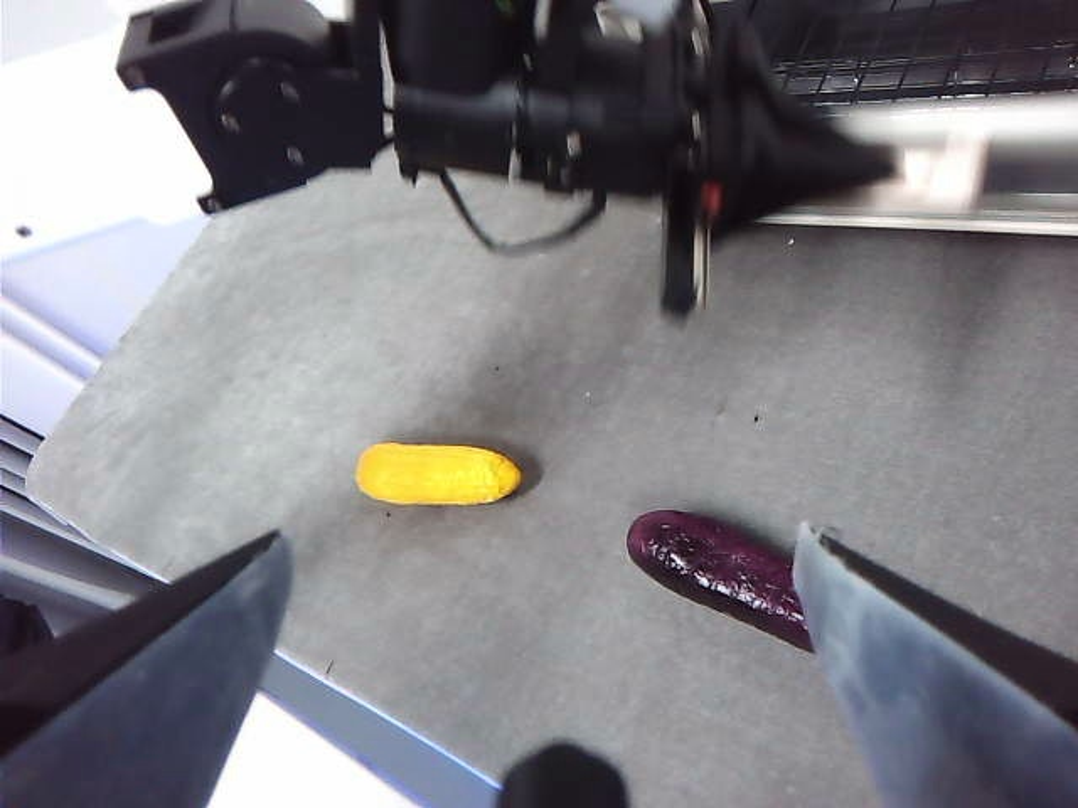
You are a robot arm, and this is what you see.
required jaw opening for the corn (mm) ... 41
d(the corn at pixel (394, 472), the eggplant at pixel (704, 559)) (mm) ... 232
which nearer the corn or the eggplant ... eggplant
